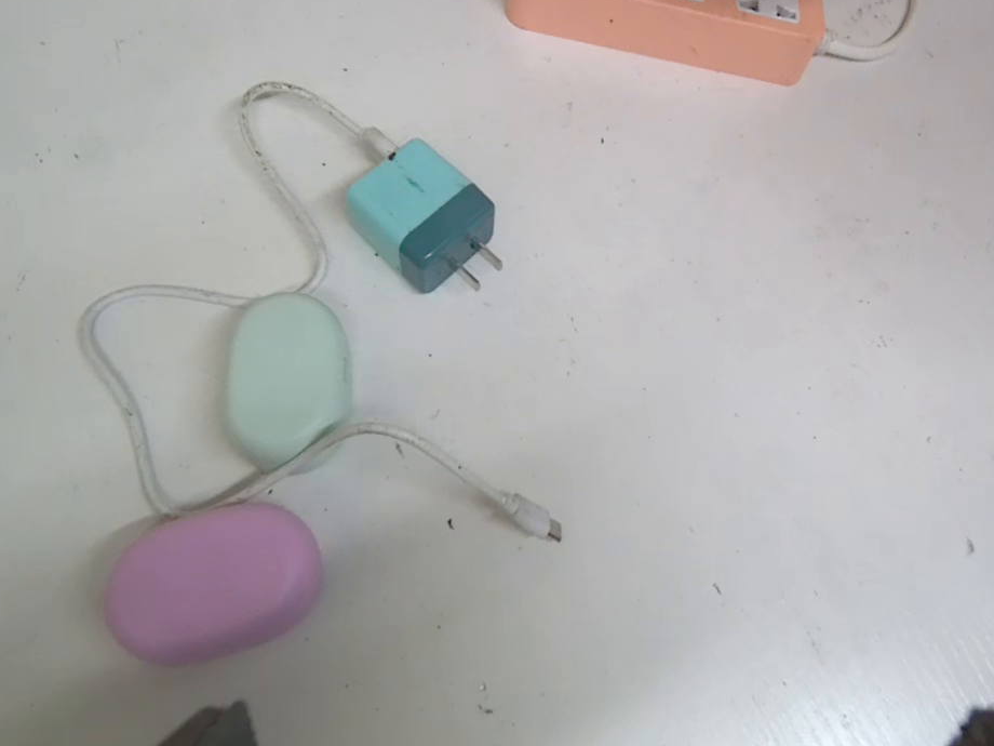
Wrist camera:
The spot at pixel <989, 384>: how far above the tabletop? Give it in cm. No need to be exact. 0
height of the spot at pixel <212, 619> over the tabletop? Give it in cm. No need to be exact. 2
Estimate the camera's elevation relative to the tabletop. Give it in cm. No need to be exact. 27
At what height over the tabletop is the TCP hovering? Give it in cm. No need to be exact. 16
